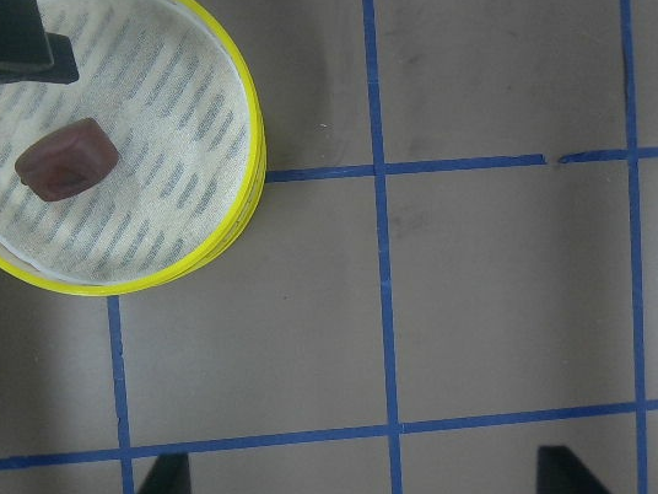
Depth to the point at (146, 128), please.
about 0.408 metres

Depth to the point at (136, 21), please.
about 0.402 metres

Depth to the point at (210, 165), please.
about 0.412 metres

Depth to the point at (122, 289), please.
about 0.389 metres

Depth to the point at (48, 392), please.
about 0.498 metres

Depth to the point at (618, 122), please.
about 0.523 metres

